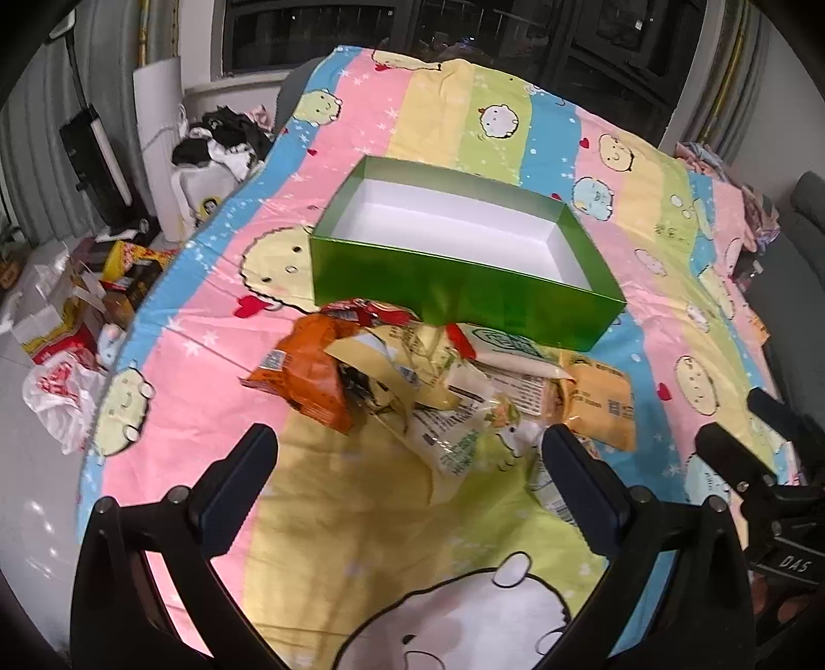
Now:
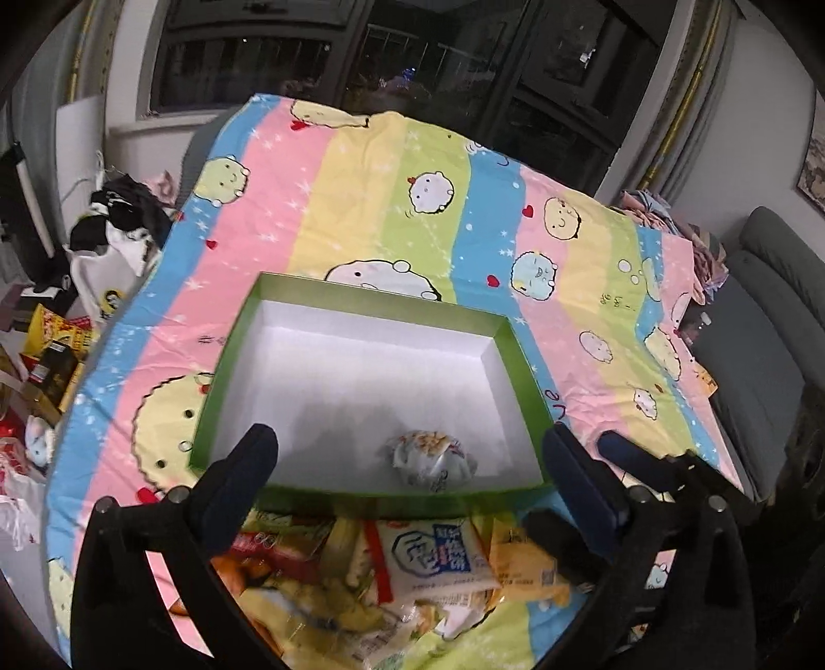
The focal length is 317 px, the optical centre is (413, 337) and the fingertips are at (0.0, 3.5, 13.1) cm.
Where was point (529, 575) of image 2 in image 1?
[597, 398]
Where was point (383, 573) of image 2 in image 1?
[463, 348]
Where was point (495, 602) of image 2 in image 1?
[565, 418]
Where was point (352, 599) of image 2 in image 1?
[433, 377]
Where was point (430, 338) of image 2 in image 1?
[504, 220]
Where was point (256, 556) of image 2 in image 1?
[353, 311]
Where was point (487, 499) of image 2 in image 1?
[553, 320]
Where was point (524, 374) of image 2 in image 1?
[584, 241]
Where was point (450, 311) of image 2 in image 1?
[520, 194]
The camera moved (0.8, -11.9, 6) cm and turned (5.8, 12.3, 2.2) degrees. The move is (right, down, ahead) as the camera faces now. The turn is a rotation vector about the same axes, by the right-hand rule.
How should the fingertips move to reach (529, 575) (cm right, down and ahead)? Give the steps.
Match in image 1: (597, 398)
Lens distortion: too large to triangulate
Depth by eye ≈ 17.9 cm
Right of the camera ≈ 8.8 cm
Down from the camera ≈ 18.3 cm
From the fingertips = (right, down, depth) − fingertips = (8.8, 18.3, 17.9) − (0.0, 3.5, 13.1) = (8.8, 14.8, 4.8) cm
Is that point where the fingertips would close? no
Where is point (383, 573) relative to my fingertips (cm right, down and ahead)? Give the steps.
Match in image 1: (463, 348)
Lens distortion: too large to triangulate
Depth by eye ≈ 15.9 cm
Right of the camera ≈ -1.9 cm
Down from the camera ≈ 15.0 cm
From the fingertips = (right, down, depth) − fingertips = (-1.9, 15.0, 15.9) − (0.0, 3.5, 13.1) = (-1.9, 11.5, 2.8) cm
Is that point where the fingertips would close? no
